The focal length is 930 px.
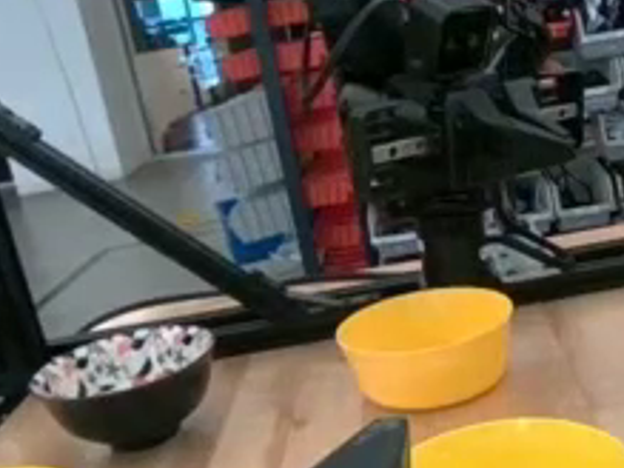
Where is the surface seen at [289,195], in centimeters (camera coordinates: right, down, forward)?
(-5.7, -11.1, 283.3)

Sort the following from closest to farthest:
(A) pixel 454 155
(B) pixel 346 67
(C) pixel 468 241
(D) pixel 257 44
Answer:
(A) pixel 454 155
(B) pixel 346 67
(C) pixel 468 241
(D) pixel 257 44

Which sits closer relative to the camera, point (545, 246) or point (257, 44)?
point (545, 246)

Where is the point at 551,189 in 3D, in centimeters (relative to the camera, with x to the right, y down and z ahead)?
(60.0, -11.1, 226.9)

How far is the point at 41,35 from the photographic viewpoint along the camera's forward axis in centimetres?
508.2

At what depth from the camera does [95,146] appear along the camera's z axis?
5142 millimetres

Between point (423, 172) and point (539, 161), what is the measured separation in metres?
0.07

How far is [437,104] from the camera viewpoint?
564 mm

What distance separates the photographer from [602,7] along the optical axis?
2.36m

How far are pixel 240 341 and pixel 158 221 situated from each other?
11.4cm

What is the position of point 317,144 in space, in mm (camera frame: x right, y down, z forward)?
(28, -263, 2813)

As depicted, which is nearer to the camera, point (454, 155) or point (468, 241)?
point (454, 155)

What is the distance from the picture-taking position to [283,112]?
2.78m

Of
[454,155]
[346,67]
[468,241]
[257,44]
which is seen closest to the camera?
[454,155]

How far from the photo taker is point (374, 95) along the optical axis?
24.14 inches

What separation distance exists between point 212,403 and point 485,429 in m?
0.28

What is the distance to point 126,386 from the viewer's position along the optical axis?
0.65 metres

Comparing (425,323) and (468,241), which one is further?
(468,241)

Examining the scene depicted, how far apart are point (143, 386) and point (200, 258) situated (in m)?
0.18

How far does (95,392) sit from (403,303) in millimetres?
216

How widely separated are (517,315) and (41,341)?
0.39 m

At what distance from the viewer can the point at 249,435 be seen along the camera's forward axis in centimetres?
60.3

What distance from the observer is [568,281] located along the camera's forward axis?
2.370 ft
